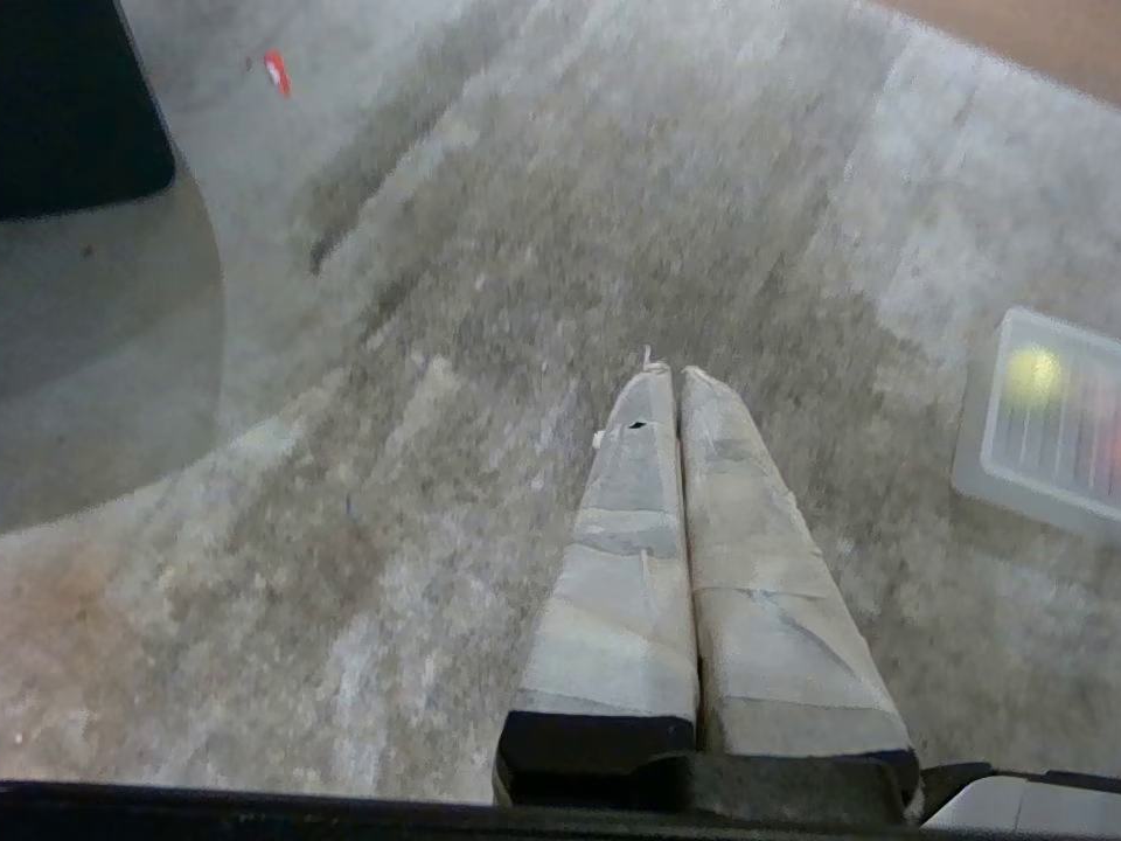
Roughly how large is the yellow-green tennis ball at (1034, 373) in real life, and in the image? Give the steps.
Real size ~ 6.1 cm
Edge pixels: (1034, 346), (1034, 407)
Size in the image = 407 - 346 = 61 px
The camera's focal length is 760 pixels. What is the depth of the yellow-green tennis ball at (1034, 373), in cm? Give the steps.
Distance from the camera = focal length * real size / size in the image = 760 * 6.1 / 61 = 76.0 cm
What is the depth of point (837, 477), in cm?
73.4
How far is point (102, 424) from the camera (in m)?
0.700
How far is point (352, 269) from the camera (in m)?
0.778
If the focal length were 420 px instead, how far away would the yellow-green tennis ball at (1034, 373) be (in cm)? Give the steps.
Distance from the camera = focal length * real size / size in the image = 420 * 6.1 / 61 = 42.0 cm
